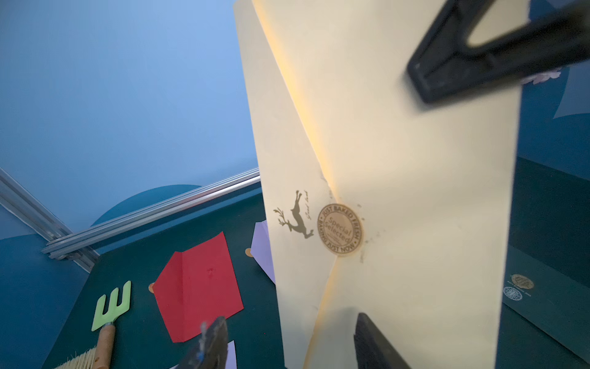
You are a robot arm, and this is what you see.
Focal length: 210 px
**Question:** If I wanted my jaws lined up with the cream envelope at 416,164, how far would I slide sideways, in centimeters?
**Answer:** Maybe 5.0 centimeters to the right.

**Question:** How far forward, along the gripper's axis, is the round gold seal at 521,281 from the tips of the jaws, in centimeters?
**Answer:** Close to 16.6 centimeters.

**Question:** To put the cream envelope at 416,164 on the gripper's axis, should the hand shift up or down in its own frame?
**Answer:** It's up.

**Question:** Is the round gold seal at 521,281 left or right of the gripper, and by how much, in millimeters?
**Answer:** Around 353 millimeters to the right.

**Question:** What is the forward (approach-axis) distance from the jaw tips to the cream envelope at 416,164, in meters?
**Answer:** Around 0.017 meters to go.

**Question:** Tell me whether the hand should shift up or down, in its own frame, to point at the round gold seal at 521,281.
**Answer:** Move down.

